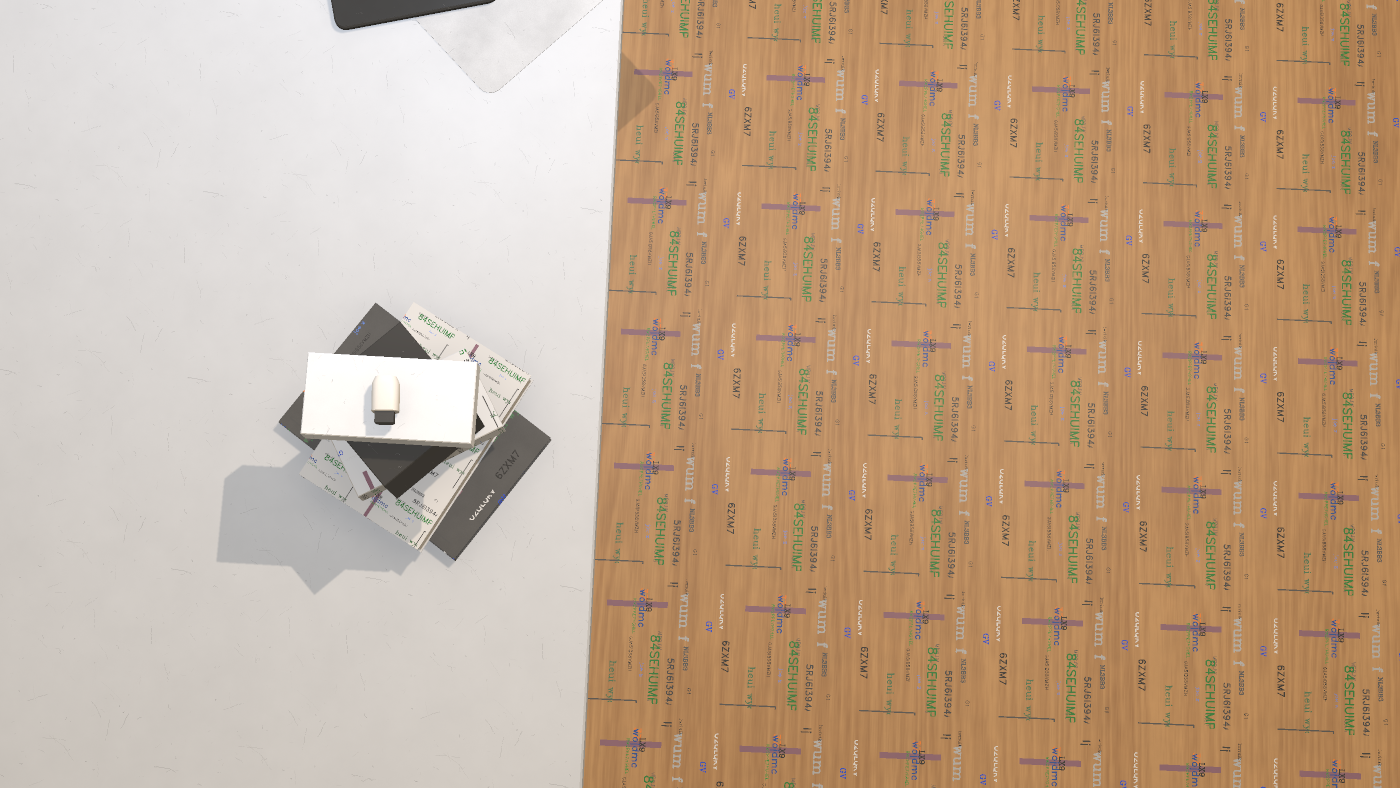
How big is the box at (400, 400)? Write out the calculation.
Real size ≈ 14.6 cm
Endpoints: (304, 395), (476, 405)
Size in pixels = √((476 - 304)² + (405 - 395)²) = 172 px
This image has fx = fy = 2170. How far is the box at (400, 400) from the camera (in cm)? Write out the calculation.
Distance = focal length · real size / size in pixels = 2170 · 14.6 / 172 = 184.2 cm
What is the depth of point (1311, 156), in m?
2.855
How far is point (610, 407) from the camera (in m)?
2.796
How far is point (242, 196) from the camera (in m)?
2.053
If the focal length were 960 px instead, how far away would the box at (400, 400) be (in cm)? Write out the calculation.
Distance = focal length · real size / size in pixels = 960 · 14.6 / 172 = 81.5 cm
